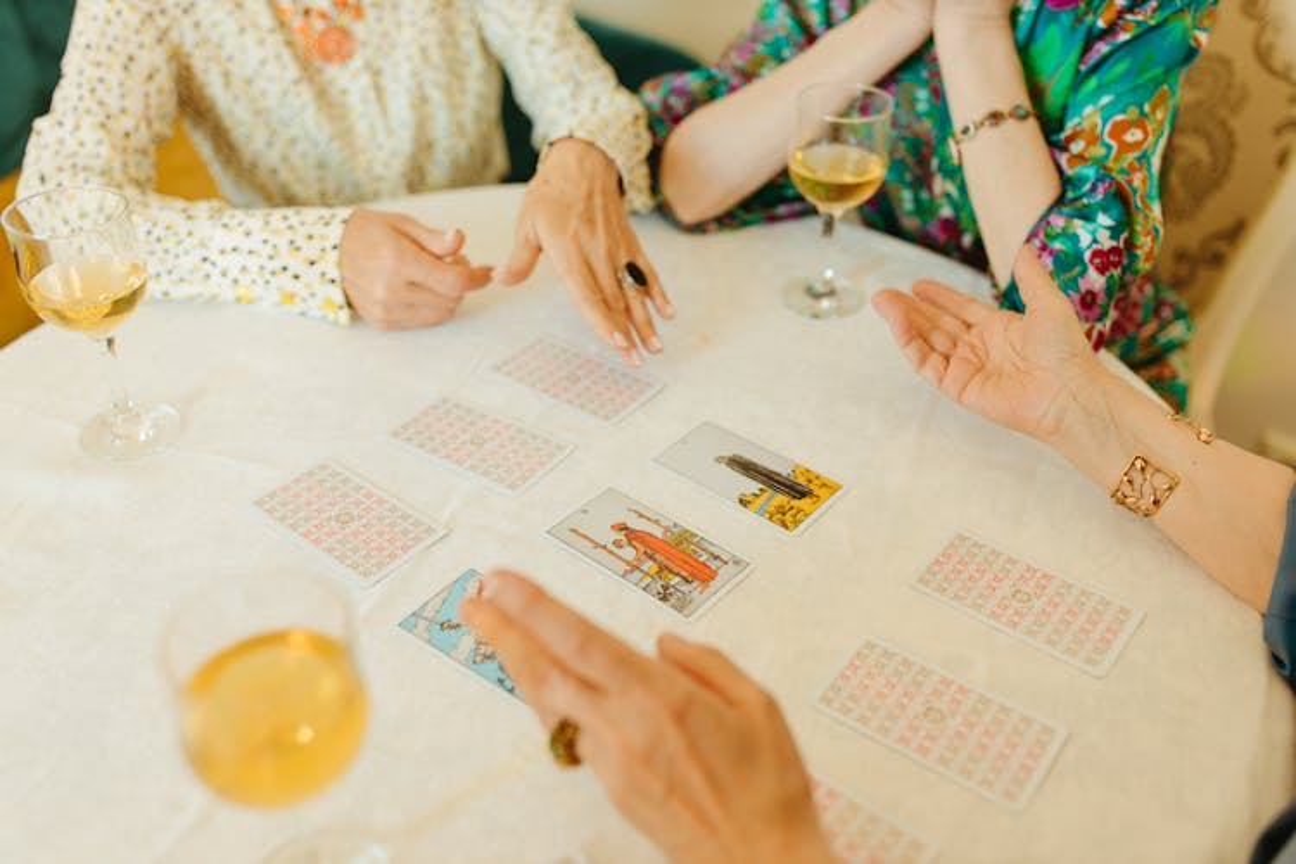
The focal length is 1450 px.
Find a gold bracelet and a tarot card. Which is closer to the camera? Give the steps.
Gold bracelet: pixel (985, 125), depth ~ 100.0 cm
Tarot card: pixel (944, 723), depth ~ 70.9 cm
Depths: 70.9 < 100.0
Closer: tarot card
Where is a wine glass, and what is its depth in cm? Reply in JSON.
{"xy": [837, 177], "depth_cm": 95.1}
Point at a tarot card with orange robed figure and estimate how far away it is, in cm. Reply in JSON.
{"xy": [650, 552], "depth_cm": 78.4}
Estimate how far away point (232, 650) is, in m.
0.628
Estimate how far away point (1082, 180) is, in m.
0.974
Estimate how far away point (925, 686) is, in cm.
72.2
